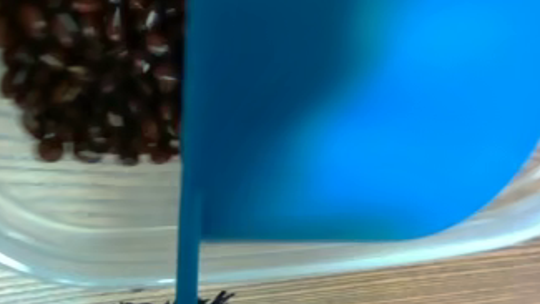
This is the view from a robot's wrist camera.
Checking: how far is the spot at column 426, row 299 from my camera right now? [centimeters] Answer: 27.2 centimetres
Give me the range from the camera to the spot at column 266, row 269. [centimeters] Answer: 23.2 centimetres
The spot at column 7, row 120 closer than the spot at column 240, row 294? Answer: Yes
Distance of the spot at column 80, row 225 from the lens? [centimeters] Answer: 19.2 centimetres
What's the z-distance of the spot at column 417, row 298 from the camera? [centimeters] Answer: 27.0 centimetres
Along the viewing direction, how far away is the spot at column 399, row 256? [centimeters] Answer: 24.8 centimetres
How far from the spot at column 399, row 256 is the spot at column 417, row 298? [centimeters] Answer: 3.4 centimetres
